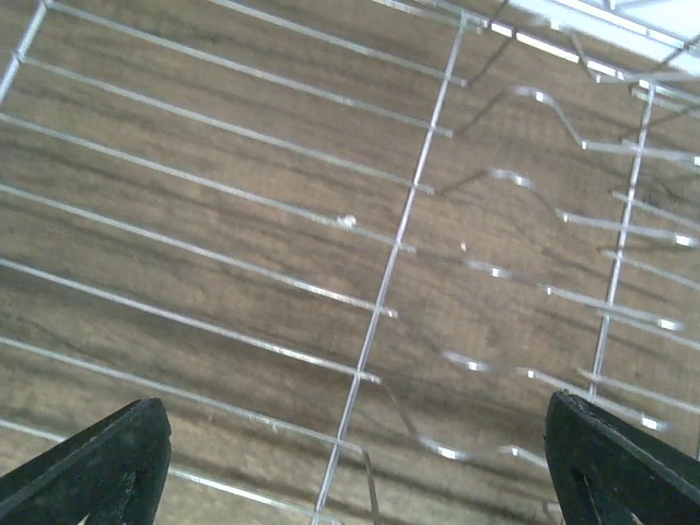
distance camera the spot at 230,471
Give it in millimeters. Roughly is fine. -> About 201 mm from the camera.
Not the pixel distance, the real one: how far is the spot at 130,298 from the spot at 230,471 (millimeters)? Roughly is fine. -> My estimate is 96 mm.
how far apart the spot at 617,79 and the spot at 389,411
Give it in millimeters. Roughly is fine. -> About 239 mm.
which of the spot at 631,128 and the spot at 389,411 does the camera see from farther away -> The spot at 631,128 is the farther one.
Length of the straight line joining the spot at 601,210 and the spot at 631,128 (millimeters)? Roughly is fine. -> That's roughly 58 mm.
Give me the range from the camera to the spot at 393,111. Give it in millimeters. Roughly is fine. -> I'd estimate 239 mm.
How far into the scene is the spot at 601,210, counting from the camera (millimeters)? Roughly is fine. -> Estimated at 243 mm.
